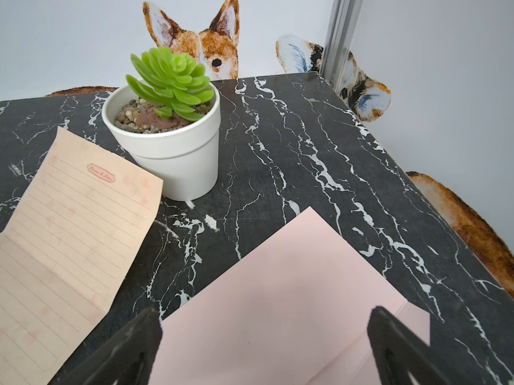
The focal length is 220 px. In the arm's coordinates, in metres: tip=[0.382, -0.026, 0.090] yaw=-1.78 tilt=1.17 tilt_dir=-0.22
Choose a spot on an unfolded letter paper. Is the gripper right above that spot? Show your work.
Unfolded letter paper: at (49, 249)
Where the gripper would land: (262, 345)
Error right in the image ≈ -0.180 m
Error up in the image ≈ 0.059 m
Image right, in the arm's axes = (cos(yaw), sin(yaw)) = (cos(-1.78), sin(-1.78)) = (-0.208, -0.978)
Image up, in the arm's axes = (-sin(yaw), cos(yaw)) = (0.978, -0.208)
Move = error right · image right + error up · image up = -0.180 · (-0.208, -0.978) + 0.059 · (0.978, -0.208) = (0.095, 0.164) m
Goal = tip + move = (0.382, -0.026) + (0.095, 0.164) = (0.477, 0.138) m
Distance to move = √(0.095² + 0.164²) = 0.190 m
Lined up (within 0.02 m)? 0.190 ≥ 0.02, so no
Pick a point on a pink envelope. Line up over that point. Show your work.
Pink envelope: at (282, 283)
Where the gripper would land: (262, 345)
Error right in the image ≈ 0.016 m
Error up in the image ≈ 0.040 m
Image right, in the arm's axes = (cos(yaw), sin(yaw)) = (cos(-1.78), sin(-1.78)) = (-0.208, -0.978)
Image up, in the arm's axes = (-sin(yaw), cos(yaw)) = (0.978, -0.208)
Move = error right · image right + error up · image up = 0.016 · (-0.208, -0.978) + 0.040 · (0.978, -0.208) = (0.036, -0.024) m
Goal = tip + move = (0.382, -0.026) + (0.036, -0.024) = (0.418, -0.050) m
Distance to move = √(0.036² + (-0.024)²) = 0.043 m
Lined up before the move (within 0.02 m)? 0.043 ≥ 0.02, so no
